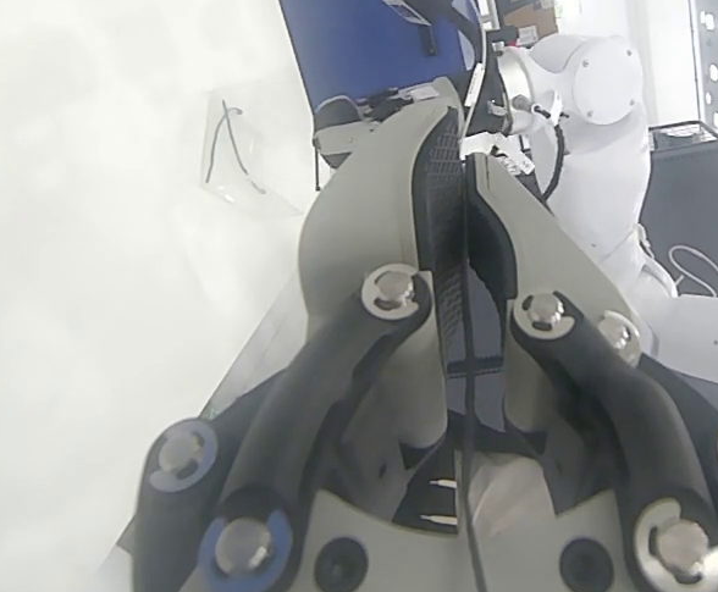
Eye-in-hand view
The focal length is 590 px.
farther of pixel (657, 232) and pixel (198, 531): pixel (657, 232)
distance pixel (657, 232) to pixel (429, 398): 220 centimeters
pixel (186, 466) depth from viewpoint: 9 centimeters
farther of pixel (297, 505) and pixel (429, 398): pixel (429, 398)
